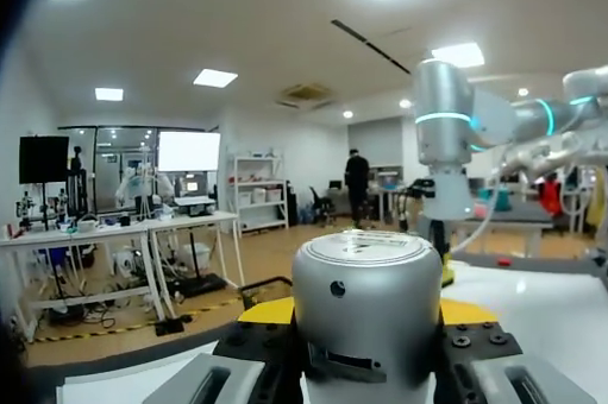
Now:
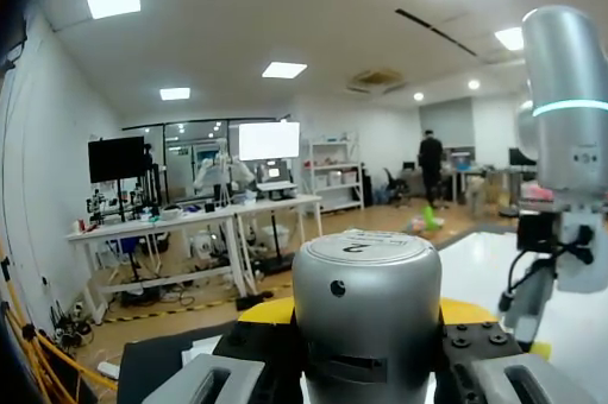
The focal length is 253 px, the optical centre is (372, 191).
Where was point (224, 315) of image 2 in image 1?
[143, 340]
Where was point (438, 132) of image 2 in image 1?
[364, 151]
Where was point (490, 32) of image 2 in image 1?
[427, 50]
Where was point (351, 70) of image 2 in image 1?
[281, 83]
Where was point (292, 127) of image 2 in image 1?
[212, 139]
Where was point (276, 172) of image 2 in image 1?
[194, 186]
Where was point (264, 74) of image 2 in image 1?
[196, 81]
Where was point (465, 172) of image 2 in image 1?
[393, 192]
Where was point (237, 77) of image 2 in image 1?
[169, 82]
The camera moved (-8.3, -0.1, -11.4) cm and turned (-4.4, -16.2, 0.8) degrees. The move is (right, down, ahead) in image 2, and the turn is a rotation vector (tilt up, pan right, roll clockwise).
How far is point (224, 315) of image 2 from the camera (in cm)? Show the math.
Same point in image 1: (143, 340)
Lens distortion: too large to triangulate
Depth by eye ≈ 148.8 cm
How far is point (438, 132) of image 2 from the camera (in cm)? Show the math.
Same point in image 1: (364, 151)
Lens distortion: small
With the camera's turn undone = (364, 151) rotated by (4.4, 16.2, -0.8) degrees = (437, 129)
Disparity in y = 129 - 132 = -3 px, too small to triangulate
Depth by eye ≈ 594.4 cm
